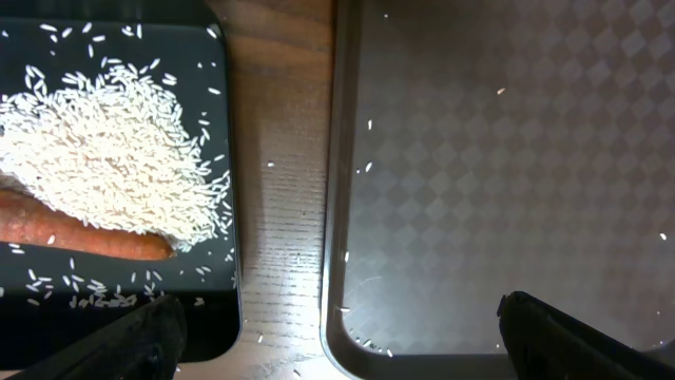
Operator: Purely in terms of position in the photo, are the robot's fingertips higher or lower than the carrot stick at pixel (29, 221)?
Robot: lower
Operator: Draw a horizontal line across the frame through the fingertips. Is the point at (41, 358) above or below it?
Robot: below
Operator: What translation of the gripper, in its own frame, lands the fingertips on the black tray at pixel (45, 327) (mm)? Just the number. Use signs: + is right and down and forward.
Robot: (-178, 93, 77)
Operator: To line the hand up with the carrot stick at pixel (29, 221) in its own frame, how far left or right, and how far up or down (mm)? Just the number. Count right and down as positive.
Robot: (-162, 20)
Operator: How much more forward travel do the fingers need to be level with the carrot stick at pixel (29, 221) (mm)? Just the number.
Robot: 81
